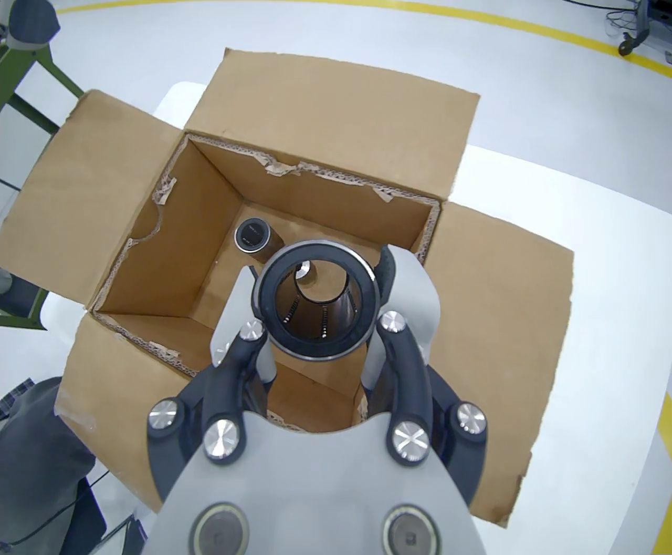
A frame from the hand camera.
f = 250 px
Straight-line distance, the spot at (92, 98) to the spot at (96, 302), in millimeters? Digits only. 234
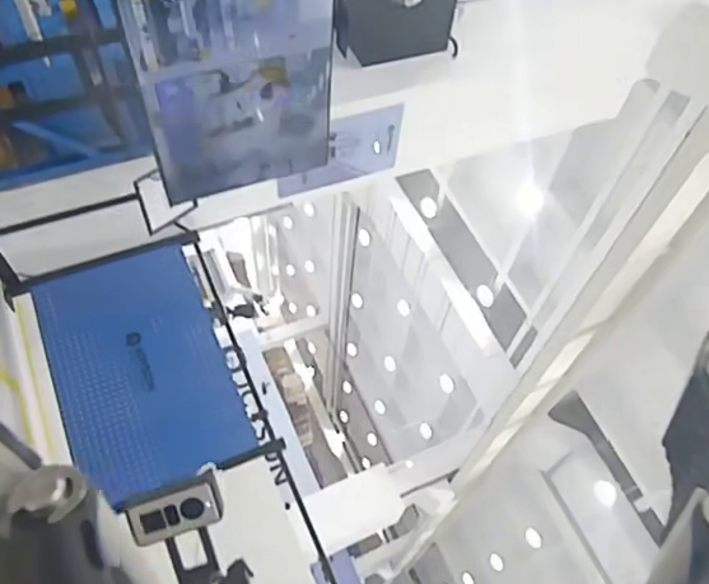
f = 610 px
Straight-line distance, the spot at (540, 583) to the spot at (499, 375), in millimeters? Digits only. 2529
